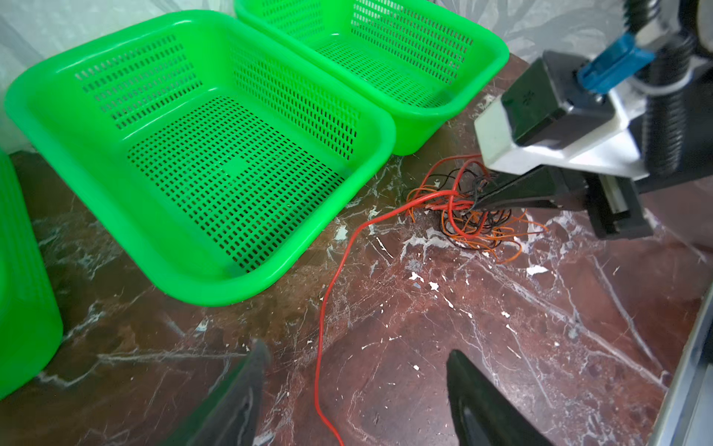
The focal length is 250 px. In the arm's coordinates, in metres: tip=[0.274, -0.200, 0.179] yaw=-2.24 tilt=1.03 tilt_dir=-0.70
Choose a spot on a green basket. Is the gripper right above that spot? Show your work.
Green basket: at (214, 147)
Going straight down, the gripper lands at: (344, 382)
Offset right in the picture ≈ -0.190 m
Offset up in the picture ≈ 0.271 m
Picture right, in the arm's axes = (cos(yaw), sin(yaw)) = (cos(-2.24), sin(-2.24)) = (-0.620, -0.784)
Picture up, in the arm's axes = (-sin(yaw), cos(yaw)) = (0.784, -0.620)
Move = offset right × picture right + offset up × picture up = -0.190 × (-0.620, -0.784) + 0.271 × (0.784, -0.620) = (0.330, -0.019) m
Target = tip + move = (0.274, -0.200) + (0.330, -0.019) = (0.604, -0.219) m
Length of the move = √(0.330² + (-0.019)²) = 0.331 m
Lined up (within 0.02 m)? 0.331 ≥ 0.02, so no
